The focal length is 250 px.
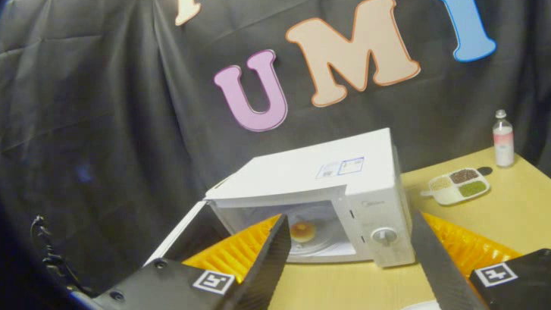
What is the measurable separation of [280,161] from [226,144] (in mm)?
453

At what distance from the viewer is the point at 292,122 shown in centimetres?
85.9

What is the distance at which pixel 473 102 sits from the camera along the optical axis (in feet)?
1.857

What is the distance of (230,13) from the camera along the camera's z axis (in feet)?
2.593

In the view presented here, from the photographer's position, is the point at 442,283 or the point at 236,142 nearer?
the point at 442,283

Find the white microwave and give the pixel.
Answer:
(321, 178)

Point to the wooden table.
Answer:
(345, 307)

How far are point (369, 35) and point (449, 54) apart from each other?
0.864 feet

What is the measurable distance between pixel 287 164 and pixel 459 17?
71.0 centimetres

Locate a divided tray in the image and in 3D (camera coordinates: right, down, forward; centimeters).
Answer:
[455,186], at (48.2, 12.5, 54.3)

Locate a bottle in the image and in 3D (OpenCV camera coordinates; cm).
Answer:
(502, 139), at (61.5, -1.6, 45.8)

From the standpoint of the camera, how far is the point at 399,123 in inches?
27.77

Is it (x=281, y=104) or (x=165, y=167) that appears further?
(x=165, y=167)

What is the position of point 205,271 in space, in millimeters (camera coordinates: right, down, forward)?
(-34, 57, 91)

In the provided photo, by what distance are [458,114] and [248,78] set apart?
75.0 cm

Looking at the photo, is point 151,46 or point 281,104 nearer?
point 281,104

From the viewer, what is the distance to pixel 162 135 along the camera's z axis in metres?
1.075

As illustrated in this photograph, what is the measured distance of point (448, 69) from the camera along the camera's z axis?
21.89 inches

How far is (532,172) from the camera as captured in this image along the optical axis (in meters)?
0.397

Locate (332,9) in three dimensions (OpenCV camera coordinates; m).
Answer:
(0.153, -0.516, 0.628)

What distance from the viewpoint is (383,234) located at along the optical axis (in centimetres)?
37.3
